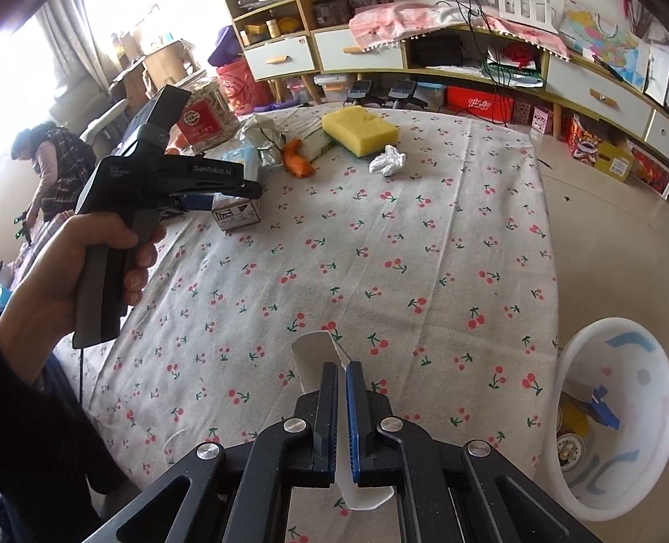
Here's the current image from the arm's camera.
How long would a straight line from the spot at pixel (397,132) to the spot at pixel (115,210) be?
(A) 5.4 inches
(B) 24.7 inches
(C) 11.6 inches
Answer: C
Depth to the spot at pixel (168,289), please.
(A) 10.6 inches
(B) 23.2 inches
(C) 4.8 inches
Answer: A
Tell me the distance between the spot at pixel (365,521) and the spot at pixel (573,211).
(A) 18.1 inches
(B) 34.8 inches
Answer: B
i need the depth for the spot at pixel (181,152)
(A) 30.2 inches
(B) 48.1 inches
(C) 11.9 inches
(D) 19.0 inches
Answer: D
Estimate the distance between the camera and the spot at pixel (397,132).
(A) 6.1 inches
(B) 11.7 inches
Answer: B
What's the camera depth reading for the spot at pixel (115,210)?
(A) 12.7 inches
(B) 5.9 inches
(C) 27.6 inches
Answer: B
